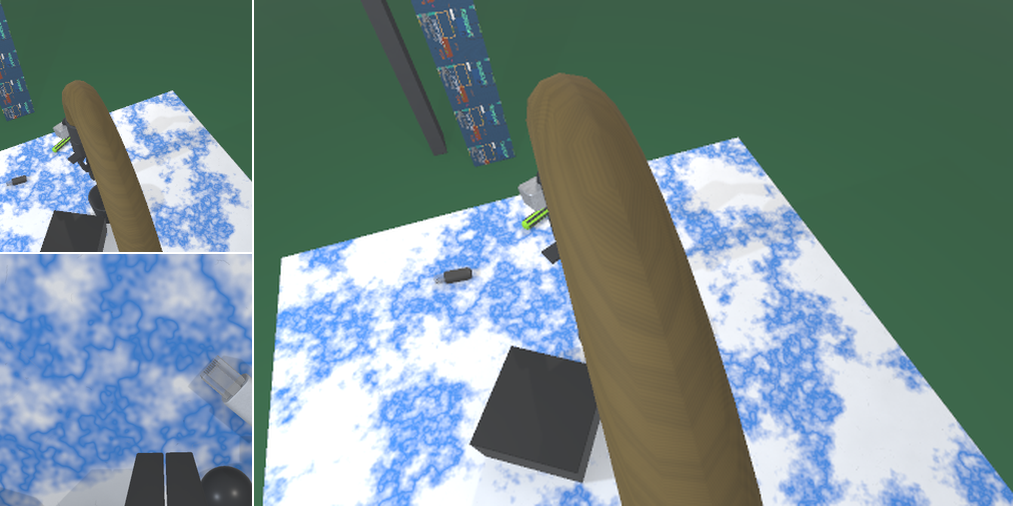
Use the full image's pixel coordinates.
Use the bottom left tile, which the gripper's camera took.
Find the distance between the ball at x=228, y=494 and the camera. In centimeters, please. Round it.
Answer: 15 cm
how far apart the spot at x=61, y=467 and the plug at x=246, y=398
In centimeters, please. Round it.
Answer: 10 cm
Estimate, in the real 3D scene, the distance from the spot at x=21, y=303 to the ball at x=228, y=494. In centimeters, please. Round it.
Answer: 12 cm
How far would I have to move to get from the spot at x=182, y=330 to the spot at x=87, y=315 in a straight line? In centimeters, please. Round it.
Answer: 4 cm
